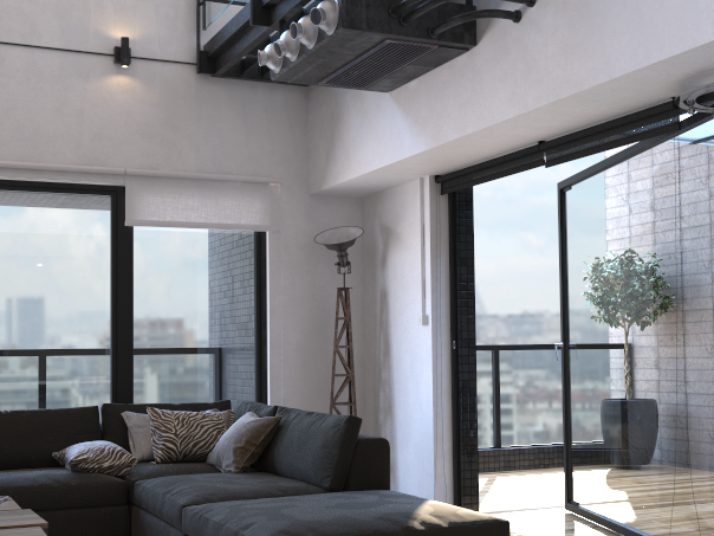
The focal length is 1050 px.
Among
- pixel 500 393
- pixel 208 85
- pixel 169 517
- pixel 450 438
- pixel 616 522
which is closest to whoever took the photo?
pixel 169 517

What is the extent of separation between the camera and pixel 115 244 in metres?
6.65

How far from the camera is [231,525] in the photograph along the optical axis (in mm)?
3845

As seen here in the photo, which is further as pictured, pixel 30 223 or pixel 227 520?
pixel 30 223

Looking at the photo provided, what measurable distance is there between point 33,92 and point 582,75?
3.59m

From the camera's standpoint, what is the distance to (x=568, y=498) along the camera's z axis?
6.46 meters

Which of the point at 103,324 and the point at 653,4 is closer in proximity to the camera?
the point at 653,4

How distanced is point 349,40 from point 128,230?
2315 mm

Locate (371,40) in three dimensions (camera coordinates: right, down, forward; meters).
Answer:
(0.07, -1.09, 5.06)

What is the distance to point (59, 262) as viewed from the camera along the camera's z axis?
652 cm

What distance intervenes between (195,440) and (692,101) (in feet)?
10.4

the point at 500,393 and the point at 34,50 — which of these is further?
the point at 500,393

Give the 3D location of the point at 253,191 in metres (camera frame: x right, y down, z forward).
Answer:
(-0.69, -0.51, 6.98)

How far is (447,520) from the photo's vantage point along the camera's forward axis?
3.84 meters

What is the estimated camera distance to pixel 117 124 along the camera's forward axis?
6.65 m

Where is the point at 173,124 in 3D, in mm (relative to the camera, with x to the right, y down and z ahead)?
(-1187, -923, 6801)

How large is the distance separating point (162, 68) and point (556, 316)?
38.7m

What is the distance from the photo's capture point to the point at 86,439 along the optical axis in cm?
590

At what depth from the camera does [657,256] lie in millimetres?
5181

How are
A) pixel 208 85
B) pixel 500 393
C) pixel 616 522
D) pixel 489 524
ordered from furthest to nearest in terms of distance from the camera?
pixel 500 393 > pixel 208 85 > pixel 616 522 > pixel 489 524

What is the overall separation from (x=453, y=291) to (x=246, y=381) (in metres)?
1.56

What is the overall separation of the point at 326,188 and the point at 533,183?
127 feet

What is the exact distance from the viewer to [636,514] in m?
5.43
